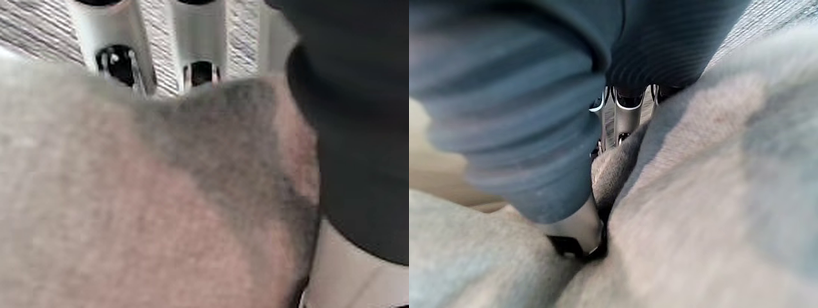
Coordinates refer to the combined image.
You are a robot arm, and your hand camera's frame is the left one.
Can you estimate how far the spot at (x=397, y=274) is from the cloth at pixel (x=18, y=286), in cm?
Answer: 7.4 centimetres
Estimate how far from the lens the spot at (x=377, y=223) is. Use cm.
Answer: 7.0 centimetres
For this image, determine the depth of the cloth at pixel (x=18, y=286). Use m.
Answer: 0.096 metres
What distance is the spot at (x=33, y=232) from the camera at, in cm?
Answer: 9.9 centimetres
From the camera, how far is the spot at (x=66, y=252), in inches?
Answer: 3.8 inches
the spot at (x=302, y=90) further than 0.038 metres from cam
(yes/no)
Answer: Yes
